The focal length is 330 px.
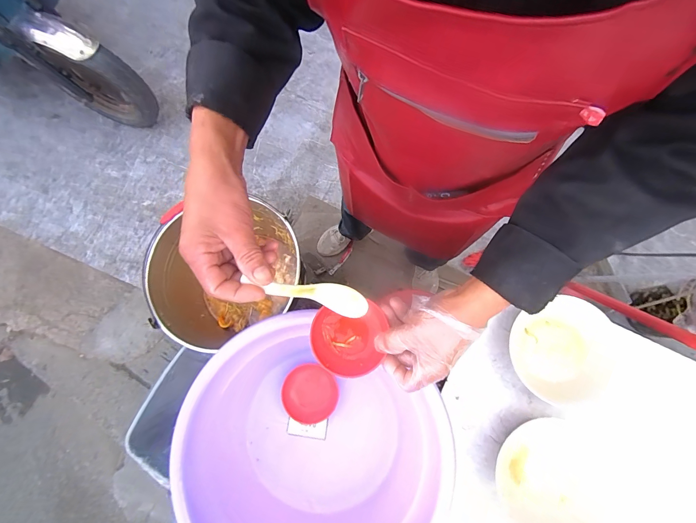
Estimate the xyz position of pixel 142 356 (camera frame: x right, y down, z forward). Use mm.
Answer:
(-819, 377, 1307)

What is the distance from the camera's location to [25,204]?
1461mm

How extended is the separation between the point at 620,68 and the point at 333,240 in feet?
3.681

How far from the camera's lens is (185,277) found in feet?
2.680

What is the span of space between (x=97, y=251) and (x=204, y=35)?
4.691ft

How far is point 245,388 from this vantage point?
55.1cm

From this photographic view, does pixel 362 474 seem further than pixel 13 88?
No

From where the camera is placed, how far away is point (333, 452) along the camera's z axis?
0.553 m

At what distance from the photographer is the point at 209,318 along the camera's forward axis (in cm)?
84.8

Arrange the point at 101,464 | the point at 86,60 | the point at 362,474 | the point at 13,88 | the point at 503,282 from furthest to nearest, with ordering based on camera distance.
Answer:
the point at 13,88, the point at 101,464, the point at 86,60, the point at 362,474, the point at 503,282

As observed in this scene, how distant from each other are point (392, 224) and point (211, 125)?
0.553 m

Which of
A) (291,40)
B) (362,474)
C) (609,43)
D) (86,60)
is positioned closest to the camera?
(609,43)

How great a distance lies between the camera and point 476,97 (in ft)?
0.807

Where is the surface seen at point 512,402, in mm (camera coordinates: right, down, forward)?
(265, 227, 530)

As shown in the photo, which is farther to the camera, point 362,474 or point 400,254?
point 400,254

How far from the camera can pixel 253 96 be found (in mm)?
343

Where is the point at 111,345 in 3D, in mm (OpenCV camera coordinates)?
(-956, 339, 1326)

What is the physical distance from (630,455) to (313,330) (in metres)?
0.847

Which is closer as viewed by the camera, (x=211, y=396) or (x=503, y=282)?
(x=503, y=282)

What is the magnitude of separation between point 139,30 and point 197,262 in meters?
1.923

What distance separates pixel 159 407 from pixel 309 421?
0.595 m

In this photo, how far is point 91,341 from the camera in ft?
4.385

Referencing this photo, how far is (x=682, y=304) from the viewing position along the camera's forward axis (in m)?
0.986
